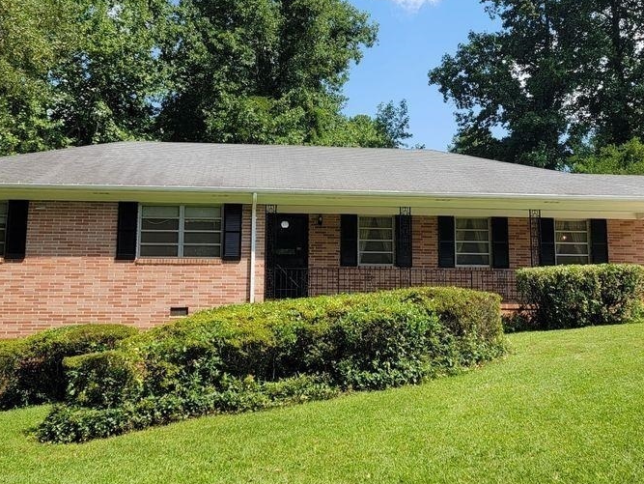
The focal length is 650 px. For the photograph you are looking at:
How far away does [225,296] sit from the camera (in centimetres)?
1278

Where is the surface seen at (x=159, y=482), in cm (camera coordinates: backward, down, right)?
(-562, 200, -135)

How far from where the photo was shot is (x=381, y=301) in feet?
29.9

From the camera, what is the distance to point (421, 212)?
13.8 m

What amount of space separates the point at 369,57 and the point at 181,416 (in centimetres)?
2539

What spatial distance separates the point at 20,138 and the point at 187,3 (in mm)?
9864

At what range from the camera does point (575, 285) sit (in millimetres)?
12279

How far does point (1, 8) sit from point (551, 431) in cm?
1201

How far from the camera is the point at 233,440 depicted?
21.9 feet

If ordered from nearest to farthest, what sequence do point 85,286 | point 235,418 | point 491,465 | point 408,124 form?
point 491,465 → point 235,418 → point 85,286 → point 408,124

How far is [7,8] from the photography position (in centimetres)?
1231

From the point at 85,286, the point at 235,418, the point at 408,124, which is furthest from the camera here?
the point at 408,124

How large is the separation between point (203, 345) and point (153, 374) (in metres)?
0.68

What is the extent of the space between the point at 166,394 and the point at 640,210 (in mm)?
11023

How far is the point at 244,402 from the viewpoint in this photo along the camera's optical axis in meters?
8.09

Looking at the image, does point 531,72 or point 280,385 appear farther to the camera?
point 531,72

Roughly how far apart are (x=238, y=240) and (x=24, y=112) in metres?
13.3

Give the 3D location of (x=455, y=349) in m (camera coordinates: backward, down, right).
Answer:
(-9.11, 1.47, 1.86)

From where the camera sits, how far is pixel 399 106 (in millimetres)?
41642

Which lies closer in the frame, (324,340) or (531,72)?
(324,340)

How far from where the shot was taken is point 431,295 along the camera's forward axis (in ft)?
30.7

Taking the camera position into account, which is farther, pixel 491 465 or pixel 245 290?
pixel 245 290

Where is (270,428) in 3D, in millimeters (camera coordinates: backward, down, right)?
(-6982, 1937, -531)
